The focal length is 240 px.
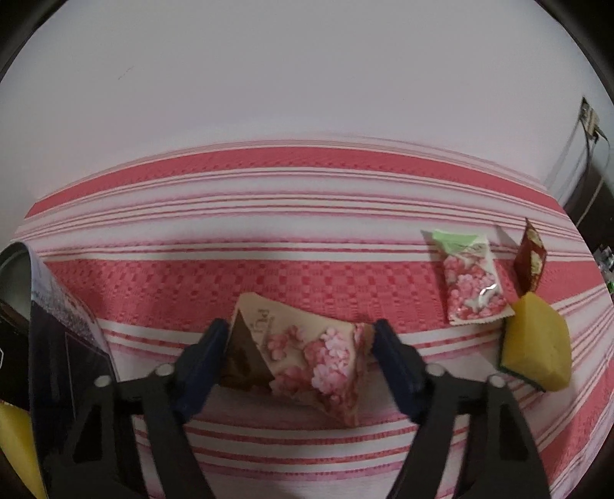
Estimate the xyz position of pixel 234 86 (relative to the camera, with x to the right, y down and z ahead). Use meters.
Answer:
(-0.084, -0.219, 0.222)

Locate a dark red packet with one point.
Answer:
(532, 261)

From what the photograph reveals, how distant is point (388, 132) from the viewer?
0.911 feet

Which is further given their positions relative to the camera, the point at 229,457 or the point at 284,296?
the point at 284,296

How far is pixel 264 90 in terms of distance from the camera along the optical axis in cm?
23.0

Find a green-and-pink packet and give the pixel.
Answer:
[470,284]

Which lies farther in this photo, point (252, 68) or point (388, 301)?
point (252, 68)

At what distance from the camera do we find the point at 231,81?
216mm

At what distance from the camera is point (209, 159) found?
0.256 meters

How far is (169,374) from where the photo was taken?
69 millimetres

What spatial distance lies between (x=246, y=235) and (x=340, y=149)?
176 mm

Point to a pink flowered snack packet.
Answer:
[307,357]

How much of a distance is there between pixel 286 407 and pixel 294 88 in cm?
31.5

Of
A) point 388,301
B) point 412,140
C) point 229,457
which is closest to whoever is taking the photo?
point 229,457

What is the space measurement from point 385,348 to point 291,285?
0.074 metres

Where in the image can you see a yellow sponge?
(537, 346)

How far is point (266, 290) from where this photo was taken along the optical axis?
148 mm

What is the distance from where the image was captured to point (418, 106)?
0.779 ft

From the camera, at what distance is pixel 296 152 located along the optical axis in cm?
26.1

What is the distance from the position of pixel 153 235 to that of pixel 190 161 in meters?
0.132

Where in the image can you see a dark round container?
(15, 292)

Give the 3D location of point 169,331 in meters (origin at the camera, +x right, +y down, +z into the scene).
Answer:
(-0.083, 0.043, 0.127)
